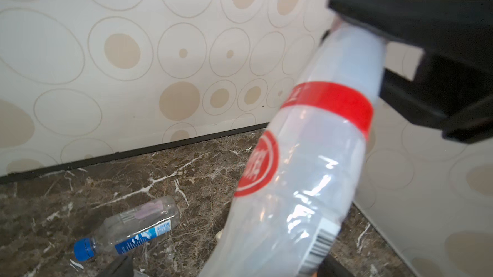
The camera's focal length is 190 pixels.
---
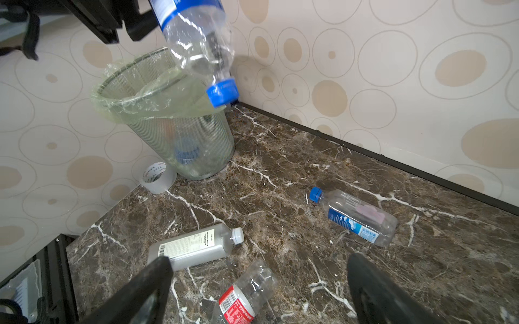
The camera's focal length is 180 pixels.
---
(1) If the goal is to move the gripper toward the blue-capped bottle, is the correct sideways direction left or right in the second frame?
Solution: right
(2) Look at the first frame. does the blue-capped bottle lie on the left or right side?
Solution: left
